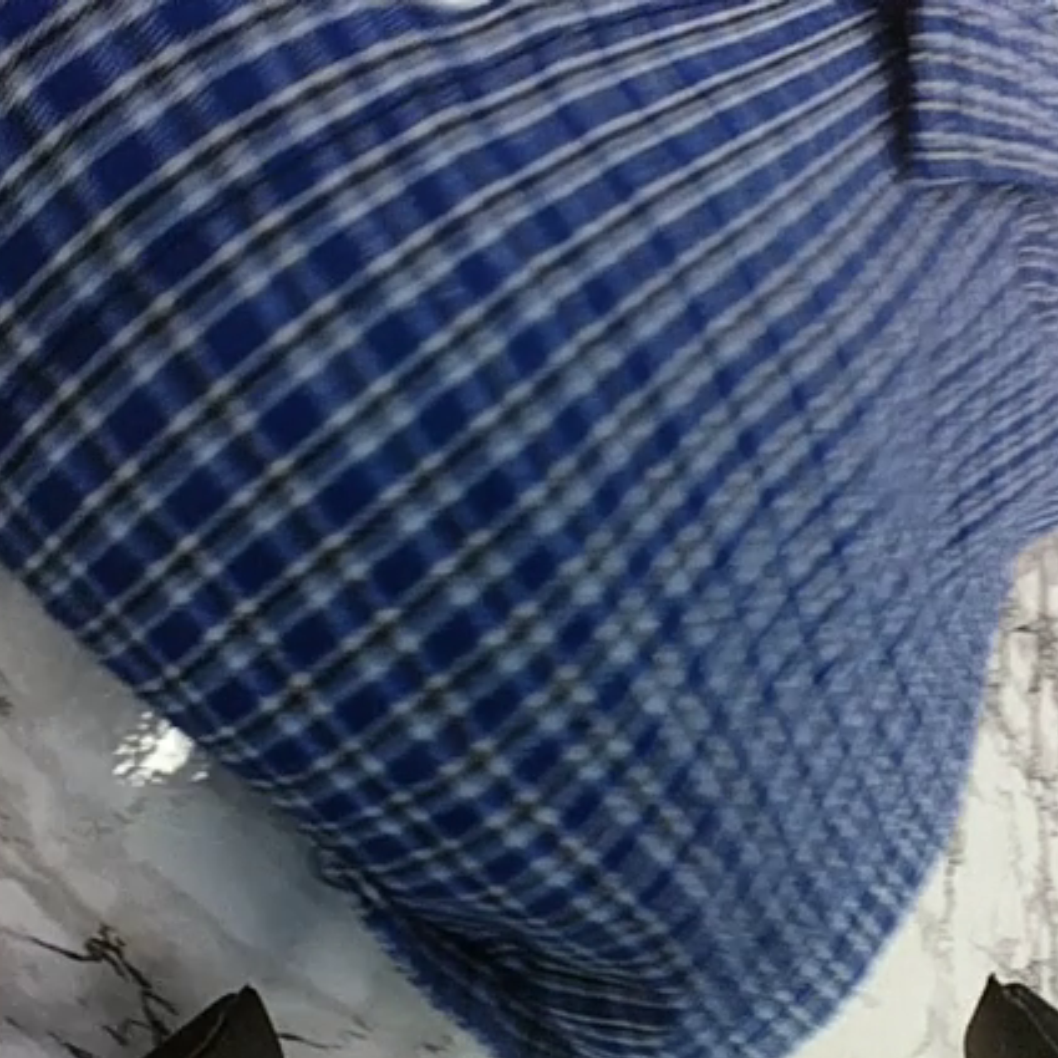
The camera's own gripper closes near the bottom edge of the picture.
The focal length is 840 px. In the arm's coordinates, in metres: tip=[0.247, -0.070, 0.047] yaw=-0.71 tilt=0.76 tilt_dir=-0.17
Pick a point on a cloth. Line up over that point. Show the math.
Cloth: at (541, 416)
Spot straight below the gripper: (623, 1050)
Offset right in the picture: about -0.019 m
Offset up in the picture: about 0.071 m
Picture right, in the arm's axes = (cos(yaw), sin(yaw)) = (cos(-0.71), sin(-0.71)) = (0.758, -0.652)
Picture up, in the arm's axes = (-sin(yaw), cos(yaw)) = (0.652, 0.758)
Move = offset right * picture right + offset up * picture up = -0.019 * (0.758, -0.652) + 0.071 * (0.652, 0.758) = (0.032, 0.066) m
Goal = tip + move = (0.247, -0.070) + (0.032, 0.066) = (0.279, -0.004) m
Length of the move = sqrt(0.032^2 + 0.066^2) = 0.073 m
Lined up to begin with (within 0.02 m)? 0.073 >= 0.02, so no
